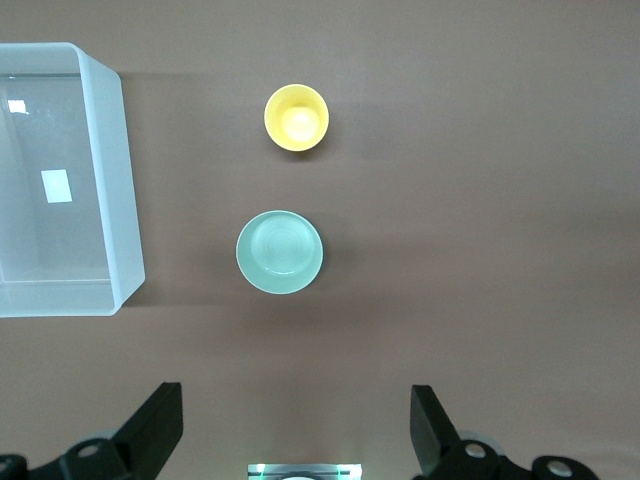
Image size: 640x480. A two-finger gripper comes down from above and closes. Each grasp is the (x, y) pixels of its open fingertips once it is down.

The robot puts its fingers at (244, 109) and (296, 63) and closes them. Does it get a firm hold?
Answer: No

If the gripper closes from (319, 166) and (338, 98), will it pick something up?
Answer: No

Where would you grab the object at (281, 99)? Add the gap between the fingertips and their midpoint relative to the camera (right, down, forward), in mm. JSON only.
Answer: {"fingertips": [[300, 79], [322, 147]], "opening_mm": 90, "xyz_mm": [-15, -170, 504]}

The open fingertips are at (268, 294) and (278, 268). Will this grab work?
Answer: Yes

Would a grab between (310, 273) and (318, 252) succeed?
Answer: No

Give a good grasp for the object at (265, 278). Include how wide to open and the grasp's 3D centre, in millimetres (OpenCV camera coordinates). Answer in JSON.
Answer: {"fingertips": [[303, 258], [325, 267]], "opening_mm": 35, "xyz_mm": [-13, 28, 584]}

